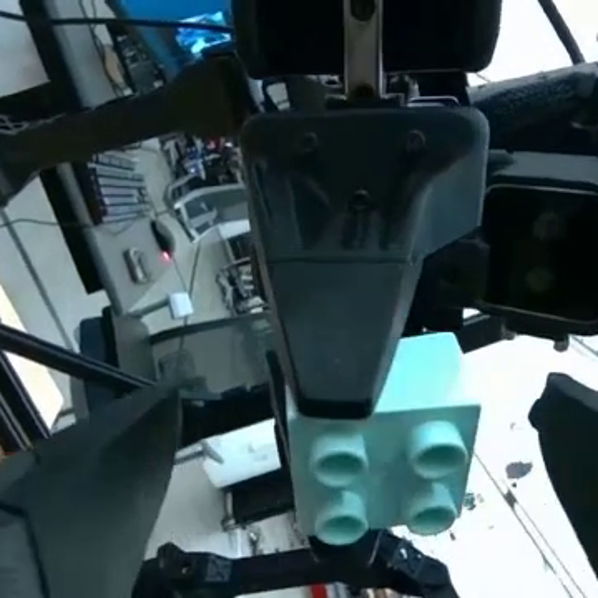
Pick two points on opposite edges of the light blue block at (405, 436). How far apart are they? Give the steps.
Actual size ≈ 2.9 cm
Edges: (290, 450), (475, 429)
Apparent size = sqrt((475 - 290)^2 + (450 - 429)^2) = 186 px
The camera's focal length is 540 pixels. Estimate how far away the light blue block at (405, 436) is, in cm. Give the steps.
Depth = focal length * actual size / apparent size = 540 * 2.9 / 186 = 8.4 cm
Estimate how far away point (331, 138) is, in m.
0.122
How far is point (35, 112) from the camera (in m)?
0.941
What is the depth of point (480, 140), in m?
0.119
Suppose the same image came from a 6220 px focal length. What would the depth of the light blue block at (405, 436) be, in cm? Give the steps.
Depth = focal length * actual size / apparent size = 6220 * 2.9 / 186 = 97.0 cm
